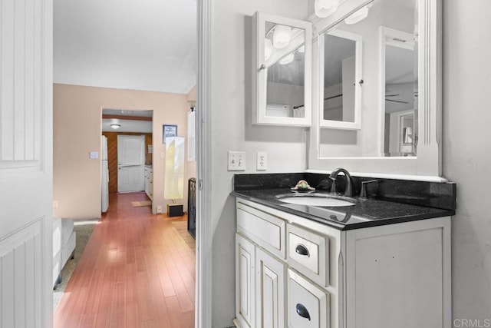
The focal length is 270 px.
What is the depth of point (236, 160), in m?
1.709
